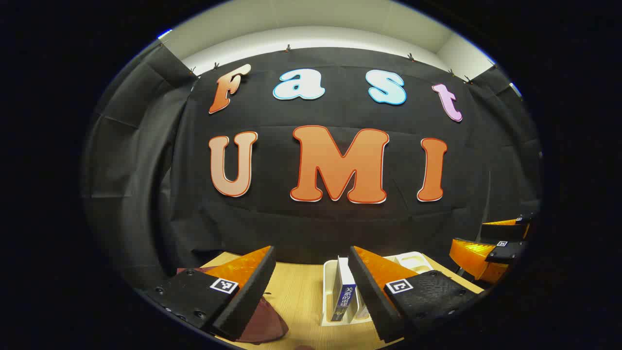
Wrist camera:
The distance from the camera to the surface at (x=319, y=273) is 576 millimetres.
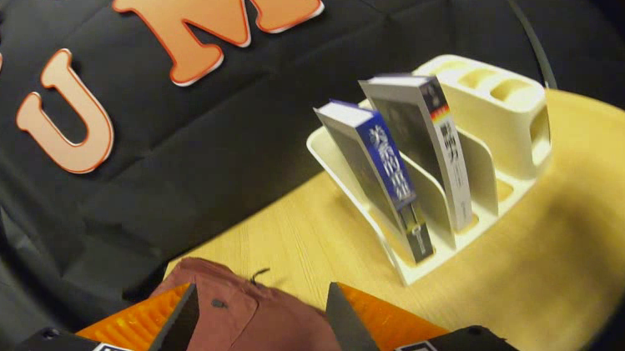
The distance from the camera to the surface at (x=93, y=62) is 381 millimetres.
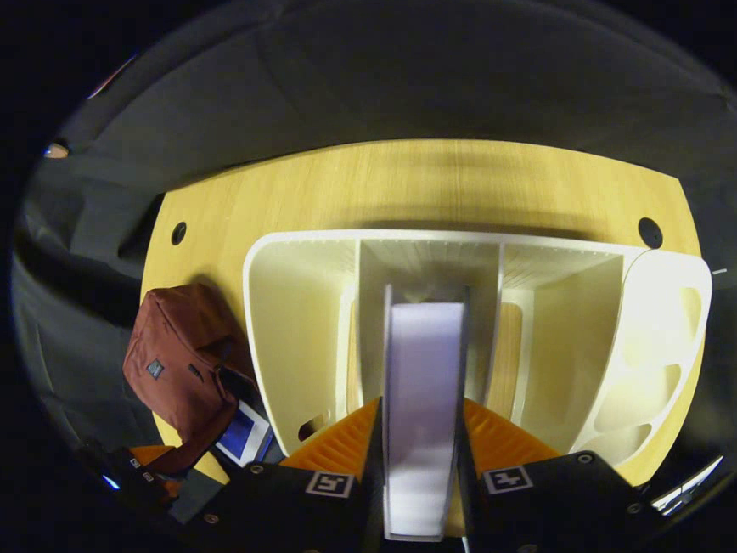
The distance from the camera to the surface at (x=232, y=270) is 414 millimetres.
